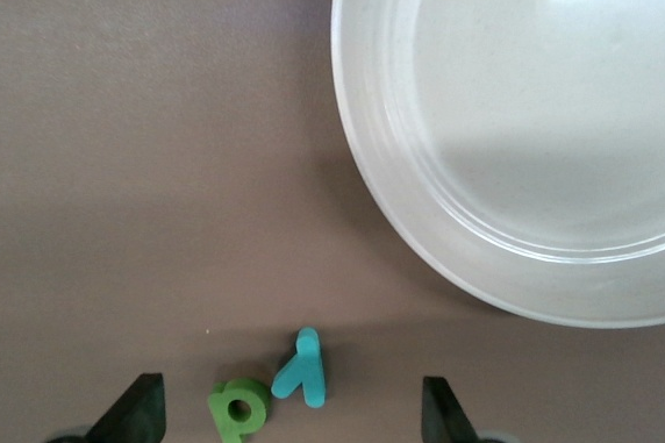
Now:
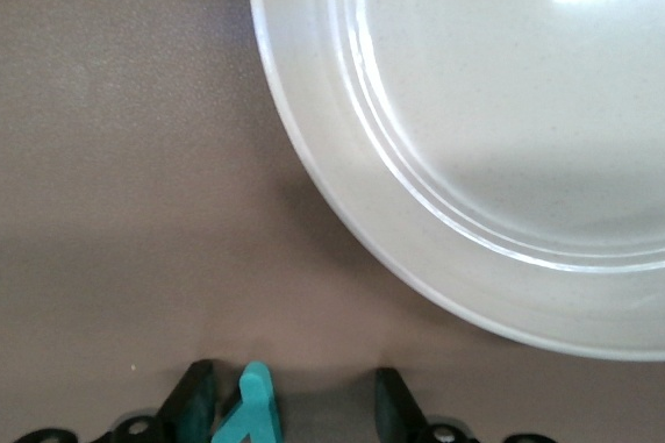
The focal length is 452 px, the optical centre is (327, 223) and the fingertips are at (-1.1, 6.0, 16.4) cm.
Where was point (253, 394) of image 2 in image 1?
[306, 350]
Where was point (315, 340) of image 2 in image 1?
[344, 304]
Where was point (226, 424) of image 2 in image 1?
[283, 375]
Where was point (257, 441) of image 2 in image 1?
[307, 388]
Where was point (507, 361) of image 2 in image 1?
[502, 328]
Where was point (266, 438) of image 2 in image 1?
[315, 386]
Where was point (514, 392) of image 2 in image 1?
[505, 352]
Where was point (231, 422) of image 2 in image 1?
[287, 374]
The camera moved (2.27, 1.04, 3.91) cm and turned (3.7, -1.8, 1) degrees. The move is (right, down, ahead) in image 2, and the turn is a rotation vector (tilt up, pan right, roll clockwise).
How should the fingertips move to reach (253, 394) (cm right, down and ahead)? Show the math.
Same point in image 1: (306, 350)
Lens distortion: small
Without the rotation = (306, 350) rotated by (-3.7, 1.8, -1) degrees = (322, 382)
Shift in x = 322 - 253 = 69 px
Pixels from centre = 322 - 327 = -5 px
Depth = (focal length × move right - pixels from centre × move ahead) / shift = (452 × 2.27 - (-5) × 3.91) / 69 = (1026.04 - (-19.55)) / 69 = 1045.59 / 69 = 15.2 cm
Right of the camera = (x - centre x) × depth / focal length = (253 - 327) × 15.2 / 452 = -2.5 cm
Down from the camera = (y - centre y) × depth / focal length = (394 - 223) × 15.2 / 452 = 5.8 cm
Offset = (right, down, depth) - fingertips = (-2.5, 5.8, 15.2) - (-1.1, 6.0, 16.4) = (-1.4, -0.2, -1.2) cm
If I closed now, would that point be between the fingertips? yes
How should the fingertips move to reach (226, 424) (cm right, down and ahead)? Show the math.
Same point in image 1: (283, 375)
Lens distortion: small
Without the rotation = (283, 375) rotated by (-3.7, 1.8, -1) degrees = (299, 408)
Shift in x = 299 - 226 = 73 px
Pixels from centre = 299 - 327 = -28 px
Depth = (focal length × move right - pixels from centre × move ahead) / shift = (452 × 2.27 - (-28) × 3.91) / 73 = (1026.04 - (-109.48)) / 73 = 1135.52 / 73 = 15.6 cm
Right of the camera = (x - centre x) × depth / focal length = (226 - 327) × 15.6 / 452 = -3.5 cm
Down from the camera = (y - centre y) × depth / focal length = (424 - 223) × 15.6 / 452 = 6.9 cm
Offset = (right, down, depth) - fingertips = (-3.5, 6.9, 15.6) - (-1.1, 6.0, 16.4) = (-2.4, 0.9, -0.8) cm
If I closed now, would that point be between the fingertips? maybe
